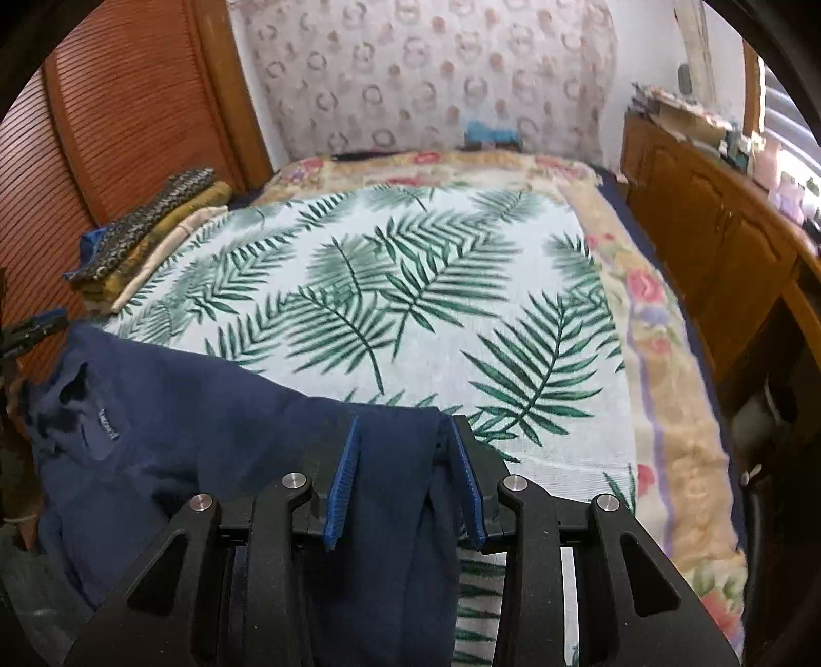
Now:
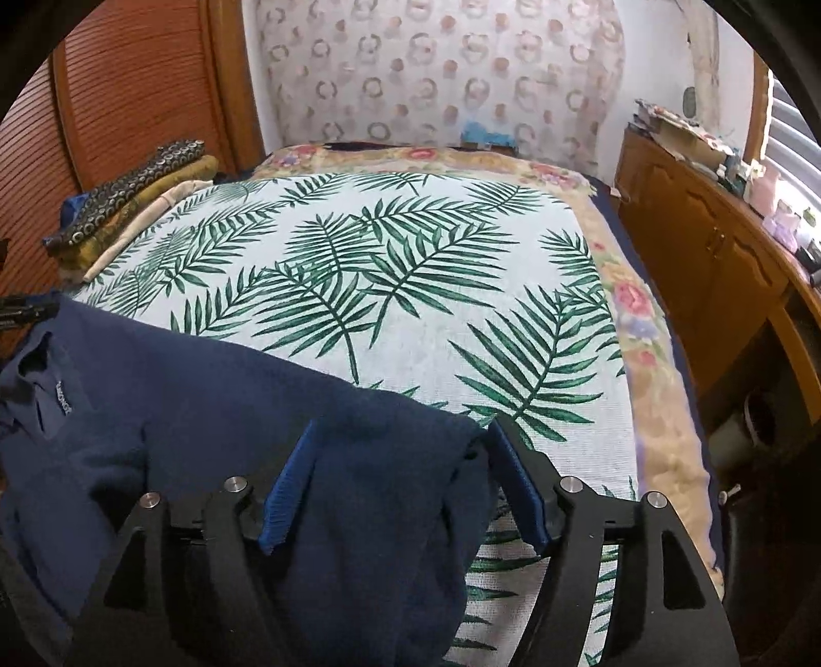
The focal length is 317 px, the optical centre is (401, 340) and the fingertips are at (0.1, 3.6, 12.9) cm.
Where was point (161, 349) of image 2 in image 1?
[198, 373]
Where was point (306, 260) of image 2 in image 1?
[327, 283]
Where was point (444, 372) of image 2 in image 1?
[458, 380]
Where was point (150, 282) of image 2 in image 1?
[180, 312]
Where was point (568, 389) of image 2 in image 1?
[569, 387]
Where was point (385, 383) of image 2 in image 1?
[407, 393]
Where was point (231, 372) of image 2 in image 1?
[267, 391]
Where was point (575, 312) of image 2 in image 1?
[576, 314]
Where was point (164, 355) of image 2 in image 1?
[201, 378]
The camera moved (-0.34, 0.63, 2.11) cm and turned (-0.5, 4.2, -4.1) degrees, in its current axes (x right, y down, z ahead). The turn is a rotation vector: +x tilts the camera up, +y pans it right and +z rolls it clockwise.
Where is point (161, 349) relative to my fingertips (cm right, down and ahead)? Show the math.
Match in image 1: (198, 373)
Lens distortion: too large to triangulate
Depth by eye ≈ 15.2 cm
Right of the camera ≈ -14.5 cm
Down from the camera ≈ 0.5 cm
Offset = (right, down, depth) − fingertips = (-14.5, 0.5, 15.2) − (0.1, 3.6, 12.9) = (-14.6, -3.1, 2.3) cm
Between the fingers? no
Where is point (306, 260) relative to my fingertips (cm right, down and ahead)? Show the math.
Match in image 1: (327, 283)
Lens distortion: too large to triangulate
Depth by eye ≈ 21.4 cm
Right of the camera ≈ -6.8 cm
Down from the camera ≈ -5.7 cm
Offset = (right, down, depth) − fingertips = (-6.8, -5.7, 21.4) − (0.1, 3.6, 12.9) = (-6.9, -9.3, 8.5) cm
Between the fingers? no
